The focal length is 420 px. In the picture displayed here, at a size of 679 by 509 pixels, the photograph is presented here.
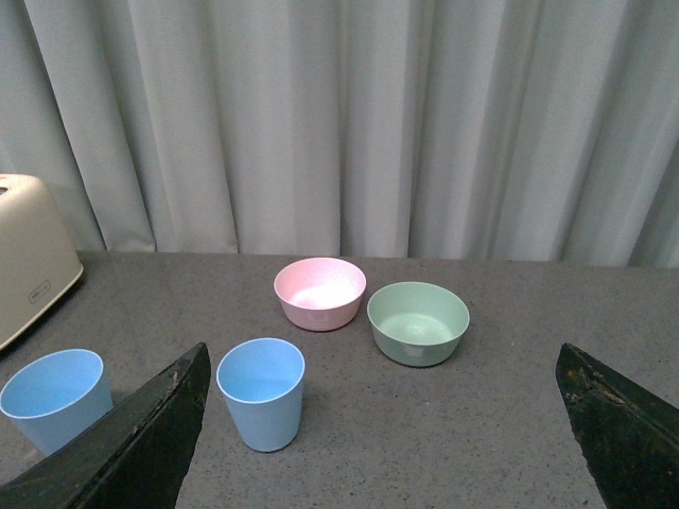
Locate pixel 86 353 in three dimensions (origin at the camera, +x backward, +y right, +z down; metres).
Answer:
(-0.380, -0.230, 0.085)

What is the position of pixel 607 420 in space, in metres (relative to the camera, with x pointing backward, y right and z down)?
(-0.082, 0.053, 0.032)

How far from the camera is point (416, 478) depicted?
366mm

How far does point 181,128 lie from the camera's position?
23.02 inches

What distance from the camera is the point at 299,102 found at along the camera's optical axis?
0.57 metres

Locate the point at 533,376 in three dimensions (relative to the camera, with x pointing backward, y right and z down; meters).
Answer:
(-0.469, 0.215, 0.131)

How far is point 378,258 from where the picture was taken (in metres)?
0.70

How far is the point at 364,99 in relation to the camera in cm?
58.9

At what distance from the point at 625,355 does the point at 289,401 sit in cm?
40.9

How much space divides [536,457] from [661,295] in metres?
0.39

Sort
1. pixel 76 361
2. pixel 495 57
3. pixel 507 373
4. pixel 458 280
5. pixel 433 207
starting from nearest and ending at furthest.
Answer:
pixel 76 361
pixel 507 373
pixel 495 57
pixel 458 280
pixel 433 207

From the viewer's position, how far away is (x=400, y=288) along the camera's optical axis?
0.55 metres

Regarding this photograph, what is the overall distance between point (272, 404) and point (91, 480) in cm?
29.7

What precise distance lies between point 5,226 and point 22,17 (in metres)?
0.28

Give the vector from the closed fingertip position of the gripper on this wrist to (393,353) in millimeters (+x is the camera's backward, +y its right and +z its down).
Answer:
(-379, 52, 84)

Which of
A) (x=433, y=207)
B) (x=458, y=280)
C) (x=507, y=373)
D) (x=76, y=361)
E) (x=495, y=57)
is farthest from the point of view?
(x=433, y=207)

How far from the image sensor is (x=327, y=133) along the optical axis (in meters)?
0.60

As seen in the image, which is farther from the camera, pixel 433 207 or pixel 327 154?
pixel 433 207

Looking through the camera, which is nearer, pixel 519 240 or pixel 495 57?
pixel 495 57

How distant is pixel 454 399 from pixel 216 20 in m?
0.54

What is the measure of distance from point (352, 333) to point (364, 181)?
24.5cm

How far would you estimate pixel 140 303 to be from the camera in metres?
0.59

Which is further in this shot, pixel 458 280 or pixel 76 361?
pixel 458 280

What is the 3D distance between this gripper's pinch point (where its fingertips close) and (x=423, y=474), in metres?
0.32

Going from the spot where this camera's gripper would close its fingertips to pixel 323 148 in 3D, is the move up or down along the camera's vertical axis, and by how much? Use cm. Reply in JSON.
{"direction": "up", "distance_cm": 18.2}

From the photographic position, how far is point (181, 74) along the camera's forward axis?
54.7 cm

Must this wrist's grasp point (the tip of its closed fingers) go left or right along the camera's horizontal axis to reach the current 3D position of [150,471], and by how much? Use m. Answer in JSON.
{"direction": "left", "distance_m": 0.042}
